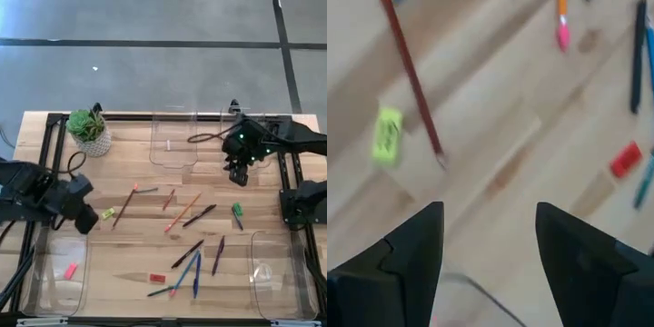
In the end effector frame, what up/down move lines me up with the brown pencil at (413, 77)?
Should be 1.6 inches up.
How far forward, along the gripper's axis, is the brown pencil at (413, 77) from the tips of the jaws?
It's 7.4 inches.
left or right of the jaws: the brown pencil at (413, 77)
It's left for the brown pencil at (413, 77).
